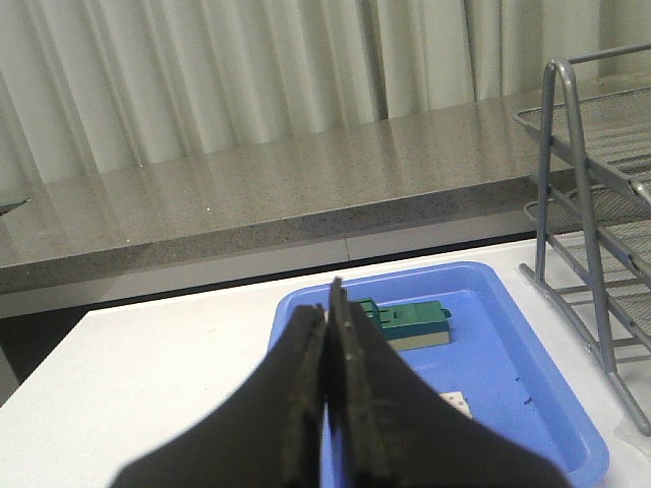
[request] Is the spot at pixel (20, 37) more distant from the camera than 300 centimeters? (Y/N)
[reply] N
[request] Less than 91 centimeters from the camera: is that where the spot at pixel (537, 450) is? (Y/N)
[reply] Y
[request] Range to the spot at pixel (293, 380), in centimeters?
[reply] 8.4 centimeters
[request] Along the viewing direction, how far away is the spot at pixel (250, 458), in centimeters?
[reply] 6.4 centimeters
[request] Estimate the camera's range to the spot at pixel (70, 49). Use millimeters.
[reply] 1196 millimeters
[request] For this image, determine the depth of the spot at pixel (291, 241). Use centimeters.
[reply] 72.7 centimeters
